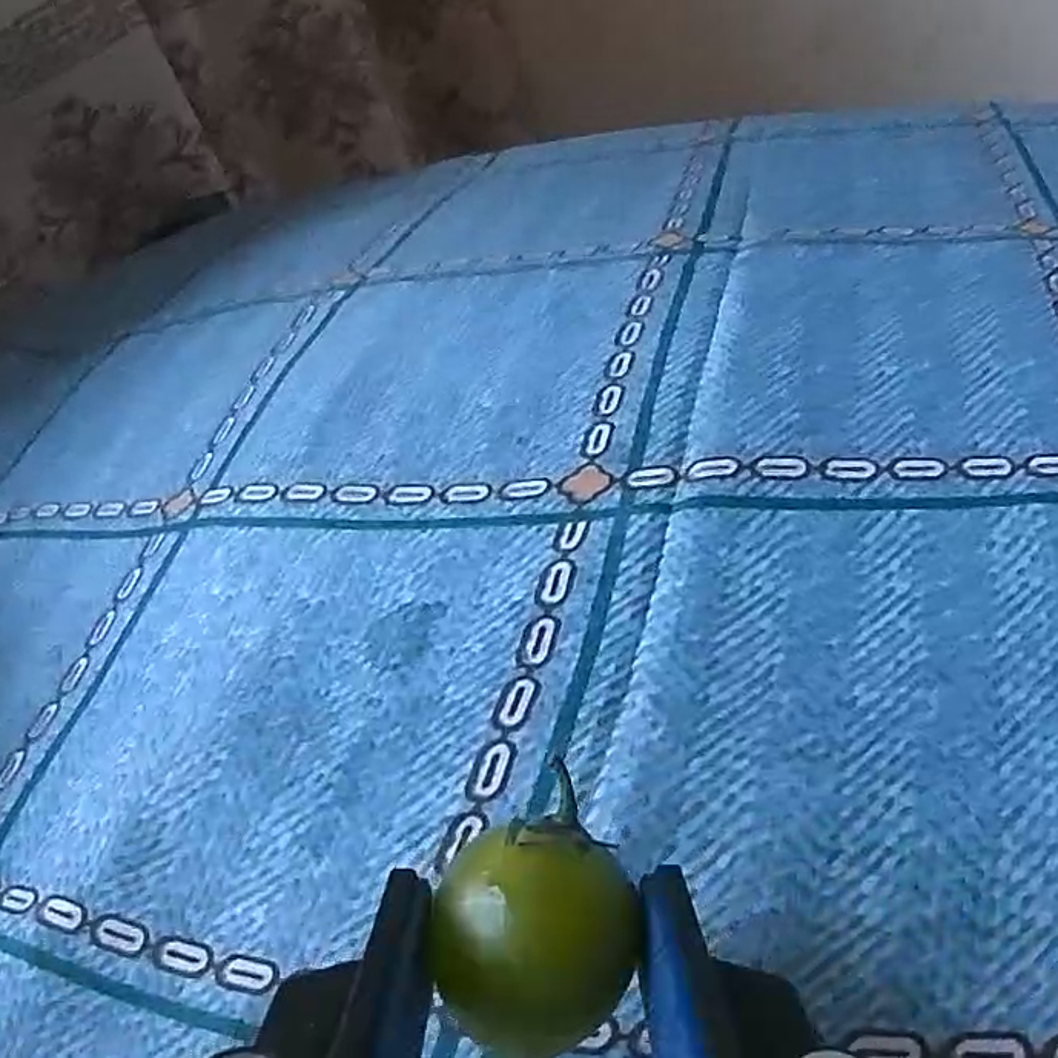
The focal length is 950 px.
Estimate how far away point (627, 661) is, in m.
0.186
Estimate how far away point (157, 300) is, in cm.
40.5
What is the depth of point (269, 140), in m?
0.648
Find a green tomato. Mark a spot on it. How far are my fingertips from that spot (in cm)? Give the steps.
Where the fingertips would meet: at (544, 916), depth: about 12.9 cm
Green tomato: at (539, 934), depth: about 10.9 cm
Ahead = object depth - fingertip depth = 10.9 - 12.9 = -2.0 cm
Right of the fingertips: about -0.1 cm
Down from the fingertips: about -0.4 cm
Distance = sqrt(ahead^2 + right^2 + down^2) = sqrt((-2.0)^2 + (-0.1)^2 + (-0.4)^2) = 2.0 cm
